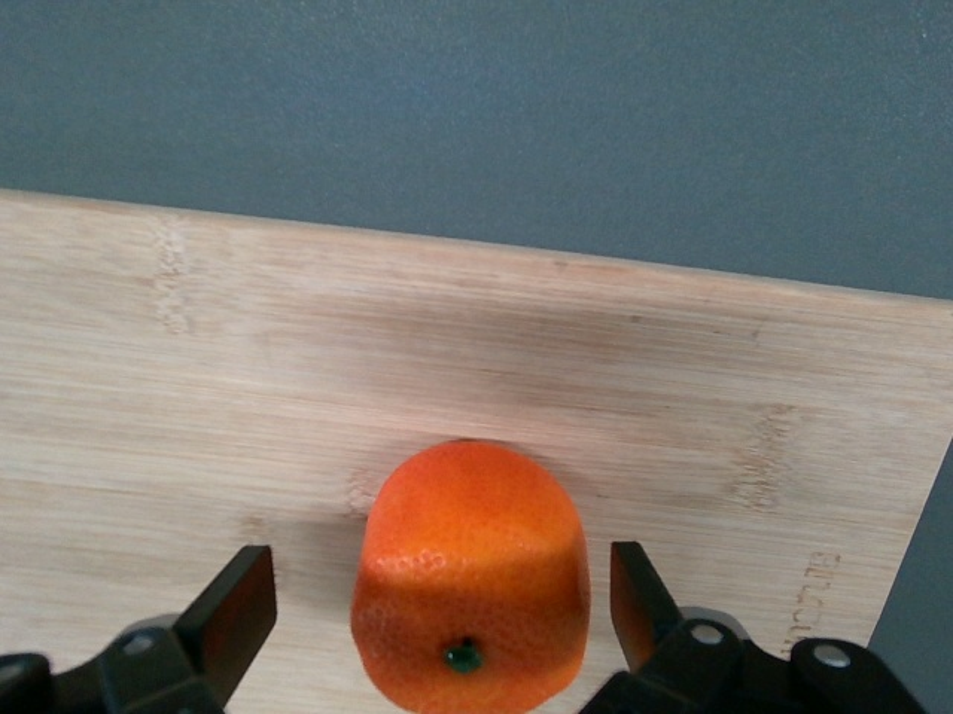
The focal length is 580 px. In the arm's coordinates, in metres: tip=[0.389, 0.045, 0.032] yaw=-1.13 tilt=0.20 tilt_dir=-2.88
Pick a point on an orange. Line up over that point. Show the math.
Orange: at (471, 603)
Going straight down, the gripper lands at: (444, 581)
Offset right in the picture: about 0.009 m
Offset up in the picture: about 0.015 m (as if seen from straight overhead; perspective puts the point's pixel below the landing spot)
Picture right, in the arm's axes = (cos(yaw), sin(yaw)) = (cos(-1.13), sin(-1.13)) = (0.427, -0.904)
Picture up, in the arm's axes = (-sin(yaw), cos(yaw)) = (0.904, 0.427)
Move = offset right * picture right + offset up * picture up = 0.009 * (0.427, -0.904) + 0.015 * (0.904, 0.427) = (0.017, -0.002) m
Target = tip + move = (0.389, 0.045) + (0.017, -0.002) = (0.406, 0.043) m
Length of the move = sqrt(0.017^2 + (-0.002)^2) = 0.017 m
Lined up before moving (within 0.02 m)? 0.017 < 0.02, so yes
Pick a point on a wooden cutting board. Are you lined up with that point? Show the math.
Wooden cutting board: at (219, 380)
Going straight down, the gripper lands at: (444, 581)
Offset right in the picture: about -0.068 m
Offset up in the picture: about 0.054 m
Picture right, in the arm's axes = (cos(yaw), sin(yaw)) = (cos(-1.13), sin(-1.13)) = (0.427, -0.904)
Picture up, in the arm's axes = (-sin(yaw), cos(yaw)) = (0.904, 0.427)
Move = offset right * picture right + offset up * picture up = -0.068 * (0.427, -0.904) + 0.054 * (0.904, 0.427) = (0.020, 0.085) m
Target = tip + move = (0.389, 0.045) + (0.020, 0.085) = (0.409, 0.130) m
Length of the move = sqrt(0.020^2 + 0.085^2) = 0.087 m
Lined up (within 0.02 m)? 0.087 >= 0.02, so no
